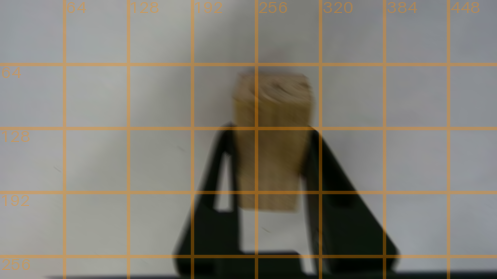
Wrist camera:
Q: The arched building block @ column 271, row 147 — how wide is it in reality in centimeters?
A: 2.9
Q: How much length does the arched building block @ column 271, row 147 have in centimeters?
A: 6.5
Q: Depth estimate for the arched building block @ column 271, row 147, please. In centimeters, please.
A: 10.1
